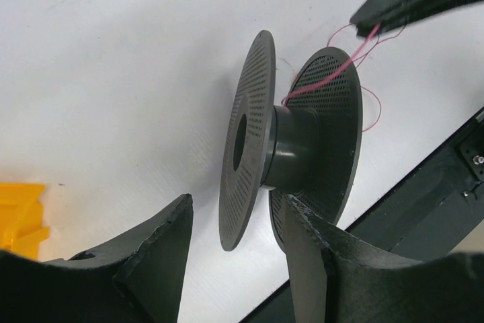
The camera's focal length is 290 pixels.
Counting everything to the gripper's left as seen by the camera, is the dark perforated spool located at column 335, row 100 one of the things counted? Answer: no
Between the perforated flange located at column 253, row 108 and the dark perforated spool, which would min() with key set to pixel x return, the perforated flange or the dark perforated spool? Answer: the perforated flange
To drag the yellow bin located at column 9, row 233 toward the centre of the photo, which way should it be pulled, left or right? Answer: right
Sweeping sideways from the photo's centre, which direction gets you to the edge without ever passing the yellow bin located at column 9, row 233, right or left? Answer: right
